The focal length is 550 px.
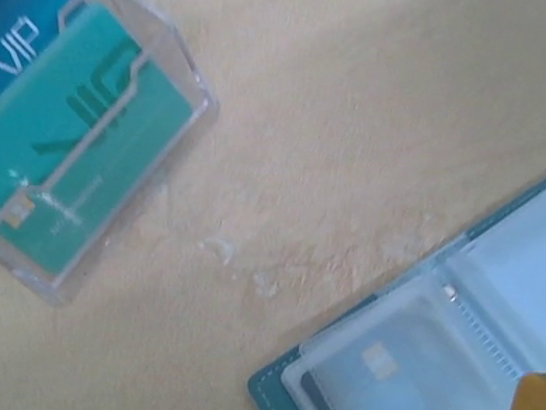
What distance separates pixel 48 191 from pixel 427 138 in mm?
153

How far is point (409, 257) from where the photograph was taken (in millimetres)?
216

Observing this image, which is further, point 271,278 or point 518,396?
point 271,278

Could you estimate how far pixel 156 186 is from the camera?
222 mm

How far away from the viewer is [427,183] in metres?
0.227

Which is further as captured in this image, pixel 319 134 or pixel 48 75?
pixel 319 134

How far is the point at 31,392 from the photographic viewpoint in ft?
0.628

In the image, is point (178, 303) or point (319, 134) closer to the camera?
point (178, 303)

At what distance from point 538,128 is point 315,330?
129 millimetres

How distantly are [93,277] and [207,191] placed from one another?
0.056 metres

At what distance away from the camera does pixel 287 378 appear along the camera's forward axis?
0.627 ft

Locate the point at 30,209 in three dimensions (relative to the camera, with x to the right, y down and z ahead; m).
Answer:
(-0.086, 0.002, 0.187)

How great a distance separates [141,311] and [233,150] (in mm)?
75

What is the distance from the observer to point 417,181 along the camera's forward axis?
0.746ft

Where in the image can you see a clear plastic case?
(124, 139)

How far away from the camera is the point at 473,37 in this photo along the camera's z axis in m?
0.254

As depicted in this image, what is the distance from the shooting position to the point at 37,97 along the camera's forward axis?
184 mm

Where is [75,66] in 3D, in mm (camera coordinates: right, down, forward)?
(-71, -50, 191)
